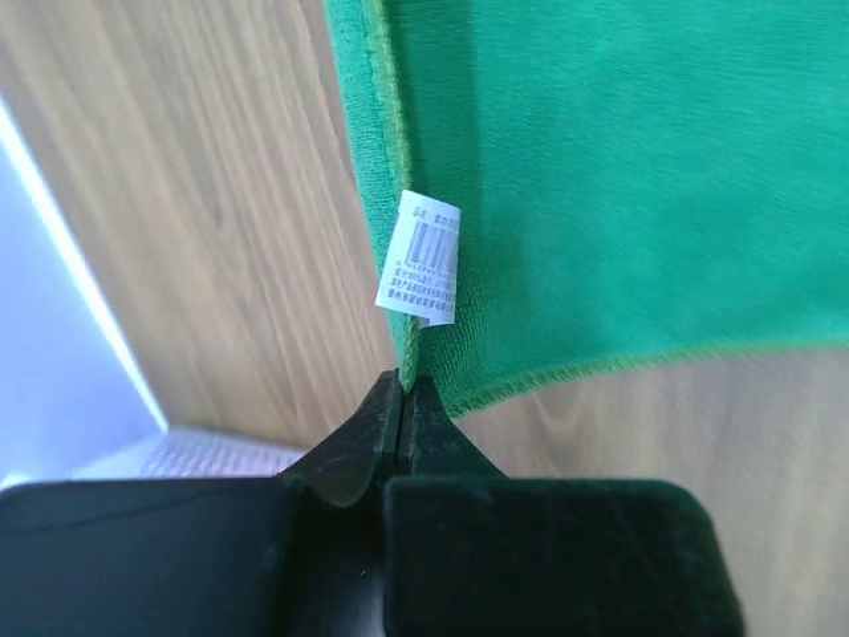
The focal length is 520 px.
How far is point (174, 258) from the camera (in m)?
0.30
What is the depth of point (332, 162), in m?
0.22
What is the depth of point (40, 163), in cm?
31.0
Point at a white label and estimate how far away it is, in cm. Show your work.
Location: (419, 268)
Endpoints: (413, 315), (441, 202)
Size in pixels = √((441 - 413)² + (315 - 202)²) = 116 px
Actual size ≈ 3.2 cm
Distance = focal length × actual size / size in pixels = 520 × 3.2 / 116 = 14.3 cm
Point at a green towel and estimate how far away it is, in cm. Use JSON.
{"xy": [641, 155], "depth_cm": 15.8}
